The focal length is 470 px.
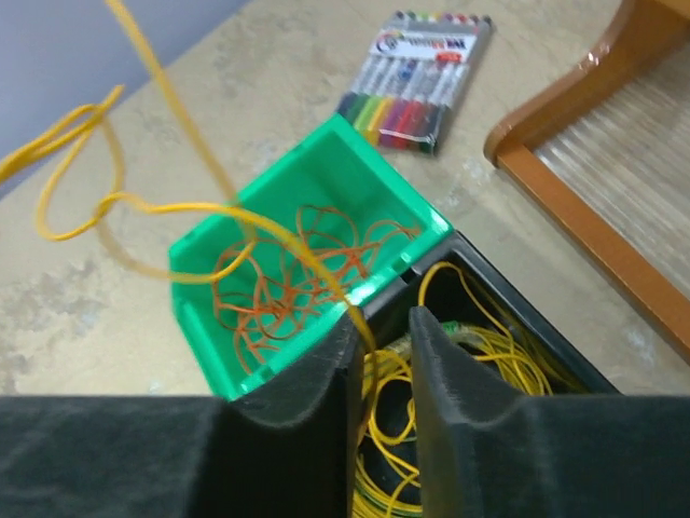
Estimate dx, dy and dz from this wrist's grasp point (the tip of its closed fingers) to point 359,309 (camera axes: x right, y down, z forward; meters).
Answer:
(-0.005, 0.008, 0.093)

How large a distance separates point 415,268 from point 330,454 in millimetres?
156

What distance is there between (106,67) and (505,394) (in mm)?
626

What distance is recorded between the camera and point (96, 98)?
0.585m

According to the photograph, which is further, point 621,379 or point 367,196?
point 367,196

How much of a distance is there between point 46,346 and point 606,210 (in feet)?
1.536

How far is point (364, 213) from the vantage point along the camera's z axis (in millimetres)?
352

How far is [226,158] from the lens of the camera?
45.1 centimetres

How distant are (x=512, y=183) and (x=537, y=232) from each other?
4.3cm

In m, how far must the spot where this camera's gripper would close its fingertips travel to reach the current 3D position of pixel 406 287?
0.090

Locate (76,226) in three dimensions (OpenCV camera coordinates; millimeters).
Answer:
(-266, -32, 493)

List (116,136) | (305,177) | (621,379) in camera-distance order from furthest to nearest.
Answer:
1. (116,136)
2. (305,177)
3. (621,379)

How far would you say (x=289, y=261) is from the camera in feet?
1.149

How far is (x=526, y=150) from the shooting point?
0.308m

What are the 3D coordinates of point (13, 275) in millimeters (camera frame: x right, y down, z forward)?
(-327, 17, 496)

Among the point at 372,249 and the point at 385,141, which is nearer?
the point at 372,249

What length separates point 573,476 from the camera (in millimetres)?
32

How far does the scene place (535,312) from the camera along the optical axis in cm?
20.7

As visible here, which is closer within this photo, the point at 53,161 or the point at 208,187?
the point at 208,187

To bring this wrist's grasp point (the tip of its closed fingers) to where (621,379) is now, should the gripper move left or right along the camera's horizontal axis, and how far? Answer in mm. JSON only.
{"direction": "right", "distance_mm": 143}

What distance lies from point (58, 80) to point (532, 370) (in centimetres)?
58.2

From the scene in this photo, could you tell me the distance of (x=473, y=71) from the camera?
0.383m

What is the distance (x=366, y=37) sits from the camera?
1.479 ft

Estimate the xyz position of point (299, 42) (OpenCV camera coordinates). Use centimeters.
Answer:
(-4.5, -22.0, 48.5)

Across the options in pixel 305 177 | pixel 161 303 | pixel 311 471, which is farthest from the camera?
pixel 161 303

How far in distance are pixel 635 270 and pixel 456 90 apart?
0.200 meters

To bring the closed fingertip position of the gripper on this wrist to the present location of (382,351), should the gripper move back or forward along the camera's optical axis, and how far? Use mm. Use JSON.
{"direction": "forward", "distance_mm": 110}
